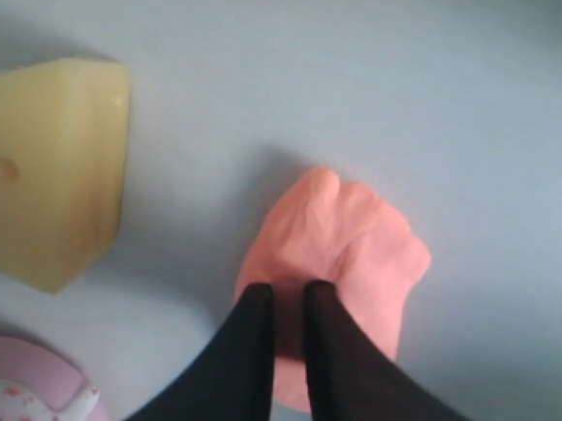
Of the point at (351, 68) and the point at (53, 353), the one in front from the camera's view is the point at (351, 68).
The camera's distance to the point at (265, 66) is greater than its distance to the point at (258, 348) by 3.6 centimetres.
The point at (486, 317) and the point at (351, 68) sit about 8.1 centimetres from each other.
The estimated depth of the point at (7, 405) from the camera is 13.3 centimetres.
